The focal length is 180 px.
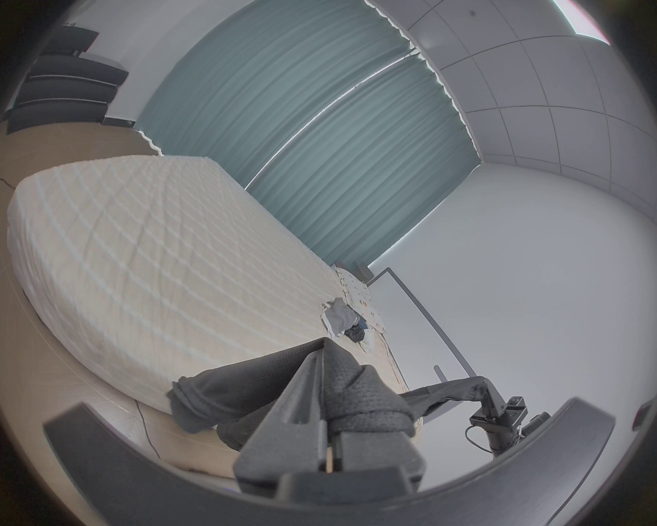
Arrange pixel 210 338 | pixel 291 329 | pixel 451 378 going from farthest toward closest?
pixel 451 378
pixel 291 329
pixel 210 338

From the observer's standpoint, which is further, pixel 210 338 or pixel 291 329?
pixel 291 329

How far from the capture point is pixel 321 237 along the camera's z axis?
6.716ft

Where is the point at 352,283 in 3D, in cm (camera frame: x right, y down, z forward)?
(24.2, 19.7, 166.0)

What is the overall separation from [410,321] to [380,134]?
6.100 feet

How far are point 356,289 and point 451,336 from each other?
0.86 m

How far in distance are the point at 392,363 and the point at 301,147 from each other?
207.6 cm

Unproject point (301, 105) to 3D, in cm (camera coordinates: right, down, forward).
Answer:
(-25.0, -151.3, 135.5)

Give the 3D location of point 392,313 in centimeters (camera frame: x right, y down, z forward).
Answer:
(60.0, 46.5, 154.2)

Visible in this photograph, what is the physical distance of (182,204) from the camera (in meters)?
0.58

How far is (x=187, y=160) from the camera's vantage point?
2.699 feet

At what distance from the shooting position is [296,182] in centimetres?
171.6

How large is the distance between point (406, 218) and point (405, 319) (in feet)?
4.24

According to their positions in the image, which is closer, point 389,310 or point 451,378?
point 451,378

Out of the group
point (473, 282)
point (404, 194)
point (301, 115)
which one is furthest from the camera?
point (404, 194)

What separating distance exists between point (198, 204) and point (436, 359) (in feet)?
5.46

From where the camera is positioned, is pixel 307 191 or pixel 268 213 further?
pixel 307 191

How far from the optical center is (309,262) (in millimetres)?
1414

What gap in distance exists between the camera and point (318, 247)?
2.10 metres

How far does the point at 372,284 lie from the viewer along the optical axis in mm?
1978

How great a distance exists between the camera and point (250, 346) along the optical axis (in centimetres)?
45.1

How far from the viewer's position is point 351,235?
2.09m

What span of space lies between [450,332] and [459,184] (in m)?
2.01
